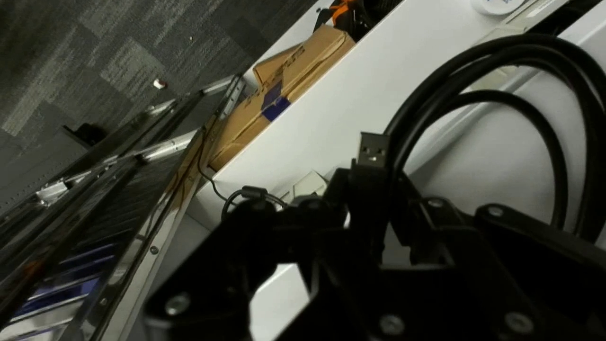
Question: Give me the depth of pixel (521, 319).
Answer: 2.7 in

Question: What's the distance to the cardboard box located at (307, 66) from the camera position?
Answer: 22.9 in

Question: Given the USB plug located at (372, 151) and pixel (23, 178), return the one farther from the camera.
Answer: Pixel (23, 178)

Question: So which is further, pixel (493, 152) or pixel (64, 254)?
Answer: Pixel (64, 254)

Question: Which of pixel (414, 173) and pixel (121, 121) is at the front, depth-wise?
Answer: Pixel (414, 173)

